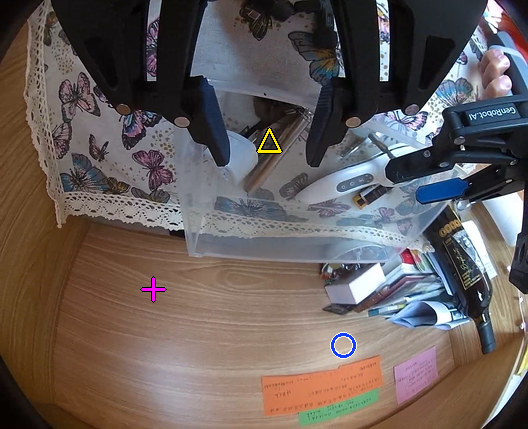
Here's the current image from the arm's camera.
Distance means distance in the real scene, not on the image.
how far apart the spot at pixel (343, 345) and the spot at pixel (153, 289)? approx. 303 mm
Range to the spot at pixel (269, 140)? approx. 183 mm
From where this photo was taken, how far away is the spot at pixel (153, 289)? approx. 244 mm
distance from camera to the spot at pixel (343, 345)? approx. 255 mm
